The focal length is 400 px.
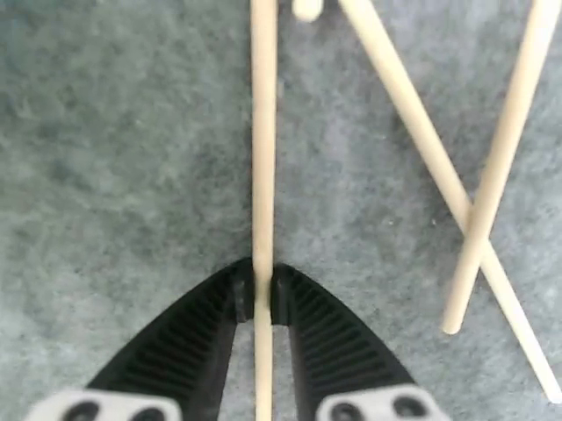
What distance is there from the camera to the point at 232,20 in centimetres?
9.6

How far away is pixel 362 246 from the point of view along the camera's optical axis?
129 mm

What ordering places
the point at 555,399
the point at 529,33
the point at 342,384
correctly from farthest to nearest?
the point at 555,399 > the point at 529,33 > the point at 342,384

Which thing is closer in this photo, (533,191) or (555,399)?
(533,191)

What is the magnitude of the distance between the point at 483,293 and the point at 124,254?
0.417 feet

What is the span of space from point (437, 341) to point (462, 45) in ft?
0.353

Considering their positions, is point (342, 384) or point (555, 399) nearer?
point (342, 384)

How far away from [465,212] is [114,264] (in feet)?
0.365

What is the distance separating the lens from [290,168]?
4.52 inches

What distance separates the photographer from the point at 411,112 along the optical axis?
4.47 inches

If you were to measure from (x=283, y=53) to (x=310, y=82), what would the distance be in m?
0.010

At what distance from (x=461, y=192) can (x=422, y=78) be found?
0.040 m

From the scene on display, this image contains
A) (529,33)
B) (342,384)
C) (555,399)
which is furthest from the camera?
(555,399)

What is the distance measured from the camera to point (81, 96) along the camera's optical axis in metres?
0.097

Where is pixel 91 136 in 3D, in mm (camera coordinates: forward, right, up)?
(102, -47, 18)

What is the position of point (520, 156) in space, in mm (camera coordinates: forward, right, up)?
(128, 77, 16)

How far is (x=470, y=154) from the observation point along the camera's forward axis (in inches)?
4.91

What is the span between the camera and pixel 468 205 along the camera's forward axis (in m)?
0.131

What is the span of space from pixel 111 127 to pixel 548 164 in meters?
0.134

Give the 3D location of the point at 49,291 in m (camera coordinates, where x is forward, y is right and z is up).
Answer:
(0.116, -0.066, -0.025)

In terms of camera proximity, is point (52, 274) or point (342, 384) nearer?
point (342, 384)

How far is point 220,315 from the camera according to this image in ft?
0.336

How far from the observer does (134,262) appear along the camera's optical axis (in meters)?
0.117
